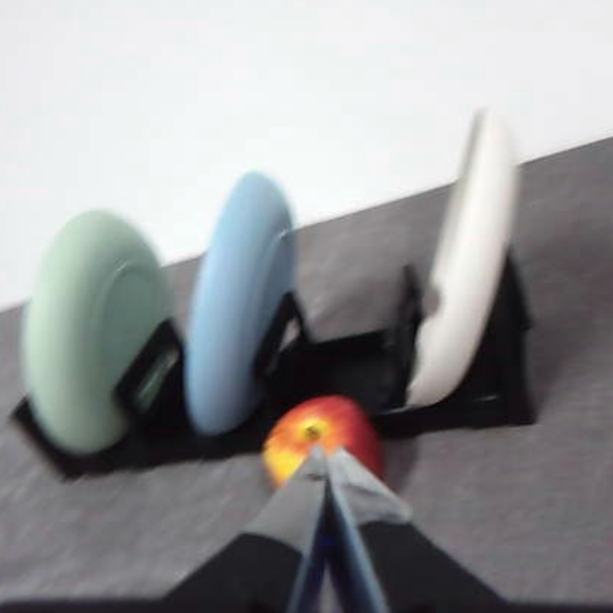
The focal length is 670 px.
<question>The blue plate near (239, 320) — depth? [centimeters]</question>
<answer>41.8cm</answer>
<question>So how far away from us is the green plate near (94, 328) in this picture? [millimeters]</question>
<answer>477mm</answer>
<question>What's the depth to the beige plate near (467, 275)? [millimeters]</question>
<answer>349mm</answer>
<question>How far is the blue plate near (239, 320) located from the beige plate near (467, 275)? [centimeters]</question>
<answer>14.6cm</answer>
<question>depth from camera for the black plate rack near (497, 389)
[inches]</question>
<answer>17.1in</answer>
